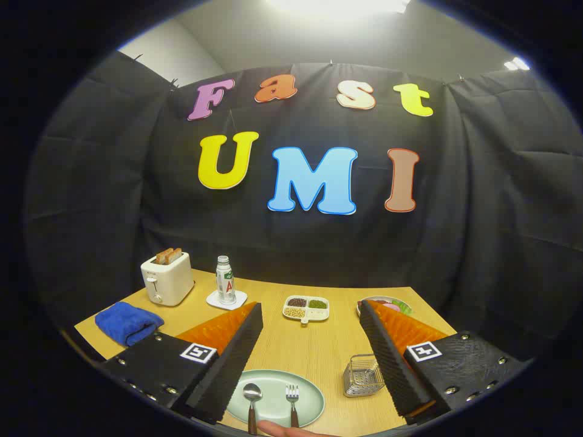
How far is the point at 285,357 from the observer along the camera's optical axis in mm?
369

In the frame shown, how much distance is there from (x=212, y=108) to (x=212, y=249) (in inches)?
33.60

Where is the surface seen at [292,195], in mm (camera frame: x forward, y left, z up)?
(807, -2, 107)

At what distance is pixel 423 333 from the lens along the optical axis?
72mm

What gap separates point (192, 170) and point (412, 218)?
1.051 meters

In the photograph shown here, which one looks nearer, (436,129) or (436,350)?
(436,350)

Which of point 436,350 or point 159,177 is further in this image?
point 159,177

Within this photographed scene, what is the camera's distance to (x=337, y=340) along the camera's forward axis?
436mm

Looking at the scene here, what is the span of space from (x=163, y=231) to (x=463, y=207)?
1.488m

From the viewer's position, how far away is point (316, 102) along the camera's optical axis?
0.784 m

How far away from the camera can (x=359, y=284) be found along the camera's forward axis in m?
0.776

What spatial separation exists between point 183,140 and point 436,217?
1.331 m

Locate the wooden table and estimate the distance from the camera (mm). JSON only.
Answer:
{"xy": [297, 346], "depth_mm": 418}

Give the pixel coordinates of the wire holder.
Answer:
(361,376)

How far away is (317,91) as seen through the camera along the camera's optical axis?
783 millimetres

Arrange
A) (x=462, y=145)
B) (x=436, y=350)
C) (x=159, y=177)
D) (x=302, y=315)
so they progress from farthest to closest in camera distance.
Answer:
(x=159, y=177) > (x=462, y=145) > (x=302, y=315) > (x=436, y=350)

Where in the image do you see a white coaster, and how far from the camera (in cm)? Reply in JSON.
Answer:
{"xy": [238, 298], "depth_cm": 63.3}

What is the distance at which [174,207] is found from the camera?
89.9 centimetres

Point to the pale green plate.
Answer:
(310,394)

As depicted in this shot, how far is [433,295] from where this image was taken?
69.3 cm

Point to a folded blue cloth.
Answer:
(127,322)

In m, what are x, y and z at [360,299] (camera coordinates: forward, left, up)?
(0.678, -0.260, -0.360)

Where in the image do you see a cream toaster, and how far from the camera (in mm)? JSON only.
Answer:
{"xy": [167, 279], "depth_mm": 511}
